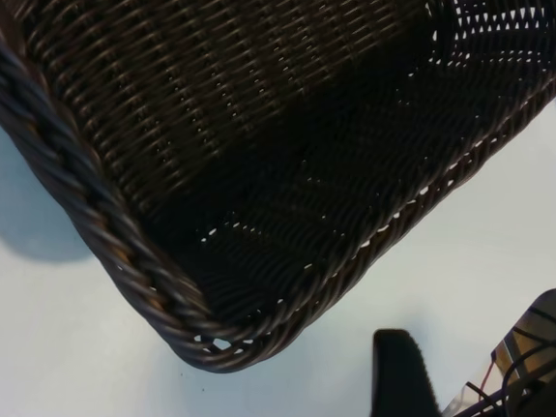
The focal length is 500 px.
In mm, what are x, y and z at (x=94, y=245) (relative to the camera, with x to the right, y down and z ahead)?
(-39, 8, 107)

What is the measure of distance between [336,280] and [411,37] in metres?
0.121

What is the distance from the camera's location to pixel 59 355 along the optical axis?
0.171 metres

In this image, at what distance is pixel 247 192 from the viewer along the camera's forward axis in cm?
17.5

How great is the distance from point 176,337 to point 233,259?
0.040 meters

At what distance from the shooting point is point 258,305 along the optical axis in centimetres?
13.1

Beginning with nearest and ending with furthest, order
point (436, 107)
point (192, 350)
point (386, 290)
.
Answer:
point (192, 350) → point (436, 107) → point (386, 290)

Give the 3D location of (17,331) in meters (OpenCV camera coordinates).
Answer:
(-0.083, 0.039, 0.162)

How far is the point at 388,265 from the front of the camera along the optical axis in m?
0.261

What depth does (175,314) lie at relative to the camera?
0.116 metres

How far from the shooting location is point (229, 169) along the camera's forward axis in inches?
6.72

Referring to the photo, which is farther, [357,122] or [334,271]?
[357,122]

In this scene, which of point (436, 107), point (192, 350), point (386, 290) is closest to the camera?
point (192, 350)

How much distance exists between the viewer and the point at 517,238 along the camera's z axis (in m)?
0.324

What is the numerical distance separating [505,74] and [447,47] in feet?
0.106

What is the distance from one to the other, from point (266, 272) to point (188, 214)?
0.125 feet

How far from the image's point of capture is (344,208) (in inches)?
5.98

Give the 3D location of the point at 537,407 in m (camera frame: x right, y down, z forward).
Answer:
(0.187, 0.144, 0.367)

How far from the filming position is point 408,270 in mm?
271

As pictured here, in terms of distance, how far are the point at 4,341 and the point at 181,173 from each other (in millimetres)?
76

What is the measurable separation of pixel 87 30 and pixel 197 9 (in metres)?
0.035

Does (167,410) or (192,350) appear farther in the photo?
(167,410)

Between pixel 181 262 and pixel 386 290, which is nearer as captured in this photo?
pixel 181 262
